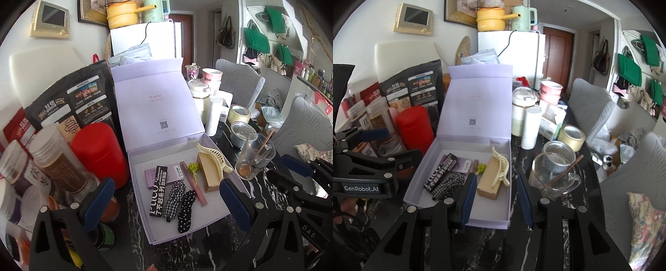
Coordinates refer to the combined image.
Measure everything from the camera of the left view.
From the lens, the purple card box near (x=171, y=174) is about 31 centimeters away.
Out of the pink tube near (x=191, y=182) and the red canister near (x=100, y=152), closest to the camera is the red canister.
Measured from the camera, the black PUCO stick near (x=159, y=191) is 26 centimeters away.
